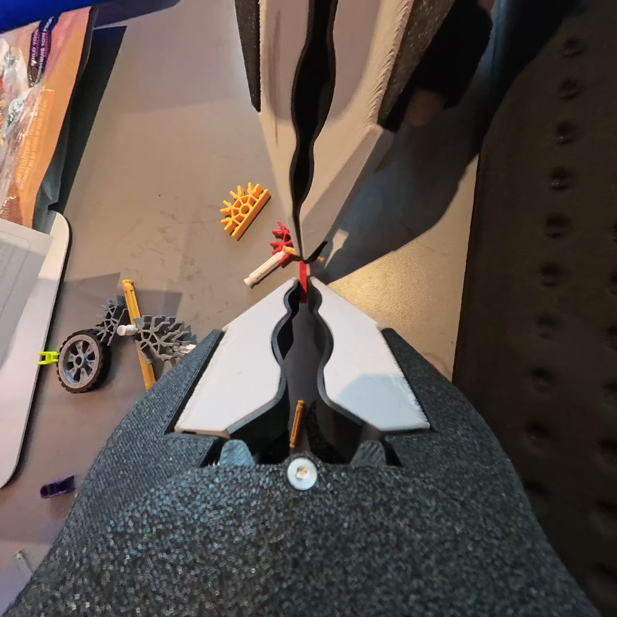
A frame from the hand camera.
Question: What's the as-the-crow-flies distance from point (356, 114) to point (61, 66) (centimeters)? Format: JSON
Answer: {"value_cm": 29.0}

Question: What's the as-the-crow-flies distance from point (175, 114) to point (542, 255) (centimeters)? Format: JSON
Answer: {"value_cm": 26.4}

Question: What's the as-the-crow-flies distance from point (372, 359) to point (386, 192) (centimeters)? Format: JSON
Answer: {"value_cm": 11.5}

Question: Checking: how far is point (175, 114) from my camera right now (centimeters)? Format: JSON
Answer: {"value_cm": 20.7}

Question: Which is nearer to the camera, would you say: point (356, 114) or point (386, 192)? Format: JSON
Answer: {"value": "point (356, 114)"}

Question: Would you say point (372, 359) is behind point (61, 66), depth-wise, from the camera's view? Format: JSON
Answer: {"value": false}

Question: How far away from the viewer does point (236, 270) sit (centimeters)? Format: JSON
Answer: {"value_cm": 17.3}

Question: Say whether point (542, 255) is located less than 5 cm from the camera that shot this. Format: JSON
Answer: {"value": false}

